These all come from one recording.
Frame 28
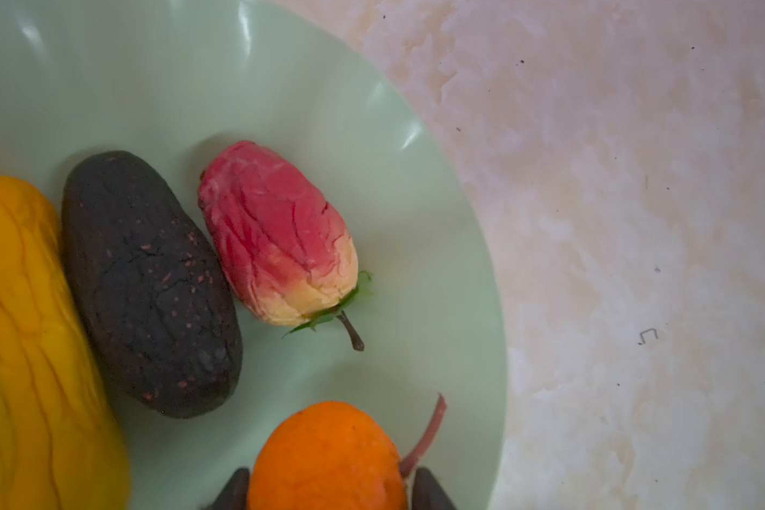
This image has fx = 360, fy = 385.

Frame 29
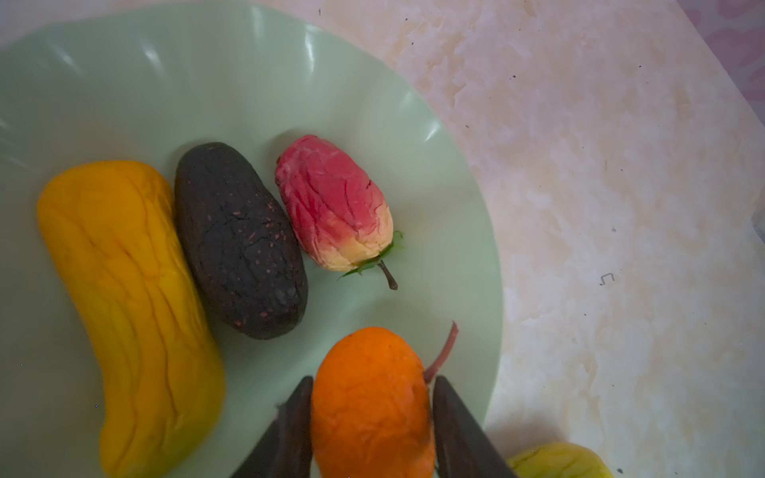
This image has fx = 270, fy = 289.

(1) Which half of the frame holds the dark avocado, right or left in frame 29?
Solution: left
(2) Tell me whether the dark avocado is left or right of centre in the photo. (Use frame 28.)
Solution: left
